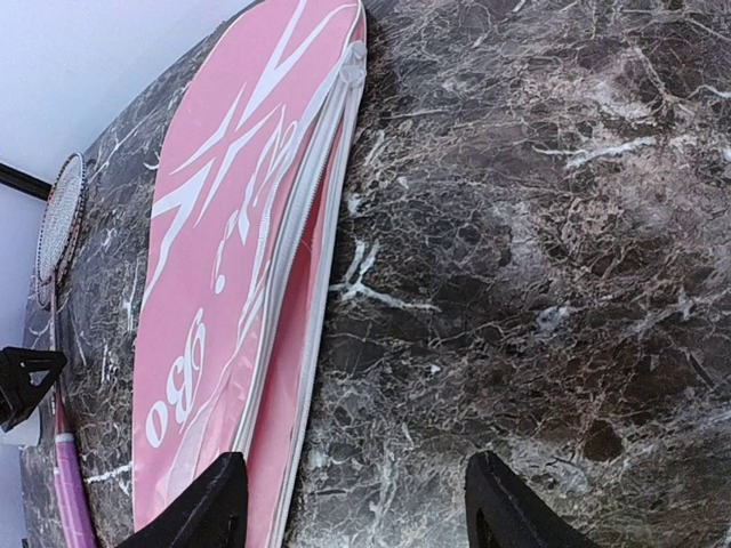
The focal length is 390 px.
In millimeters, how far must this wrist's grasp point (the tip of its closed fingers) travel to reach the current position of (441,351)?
84

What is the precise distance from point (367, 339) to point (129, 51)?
53.5 centimetres

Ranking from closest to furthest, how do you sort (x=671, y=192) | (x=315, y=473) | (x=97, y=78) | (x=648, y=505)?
(x=648, y=505)
(x=671, y=192)
(x=315, y=473)
(x=97, y=78)

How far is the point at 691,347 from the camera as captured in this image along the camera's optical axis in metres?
0.111

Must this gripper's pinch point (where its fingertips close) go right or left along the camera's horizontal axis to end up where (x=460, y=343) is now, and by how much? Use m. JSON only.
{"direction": "right", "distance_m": 0.045}

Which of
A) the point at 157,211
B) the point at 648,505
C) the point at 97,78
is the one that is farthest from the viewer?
the point at 97,78

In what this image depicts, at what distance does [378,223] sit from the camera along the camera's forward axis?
0.659 feet

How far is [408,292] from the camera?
18.2cm

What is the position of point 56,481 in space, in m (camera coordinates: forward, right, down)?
(0.303, -0.330, 0.228)

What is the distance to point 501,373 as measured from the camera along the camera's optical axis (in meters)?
0.151

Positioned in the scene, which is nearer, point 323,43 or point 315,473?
point 315,473

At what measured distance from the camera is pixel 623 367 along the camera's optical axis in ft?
0.412

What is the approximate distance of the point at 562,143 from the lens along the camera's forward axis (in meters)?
0.160

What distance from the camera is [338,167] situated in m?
0.209

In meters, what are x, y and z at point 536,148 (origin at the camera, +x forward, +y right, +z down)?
(0.166, 0.086, -0.060)

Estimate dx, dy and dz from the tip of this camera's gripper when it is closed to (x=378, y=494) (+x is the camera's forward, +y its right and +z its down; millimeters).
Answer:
(68, 10, 50)

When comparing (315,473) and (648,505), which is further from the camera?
(315,473)

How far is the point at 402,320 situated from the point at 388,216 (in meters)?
0.054

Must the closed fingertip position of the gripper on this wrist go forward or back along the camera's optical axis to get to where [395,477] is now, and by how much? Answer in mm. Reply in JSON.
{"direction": "forward", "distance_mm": 67}

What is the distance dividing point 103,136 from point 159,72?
14.3 cm

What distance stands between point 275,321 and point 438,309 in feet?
0.262

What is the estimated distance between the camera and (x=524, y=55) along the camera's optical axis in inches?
7.11

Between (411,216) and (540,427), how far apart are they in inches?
4.54

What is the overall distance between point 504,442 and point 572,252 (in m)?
0.084

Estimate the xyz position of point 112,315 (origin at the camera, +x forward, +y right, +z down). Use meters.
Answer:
(0.332, -0.238, 0.040)

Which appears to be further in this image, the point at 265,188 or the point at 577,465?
the point at 265,188

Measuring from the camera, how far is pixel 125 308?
1.047ft
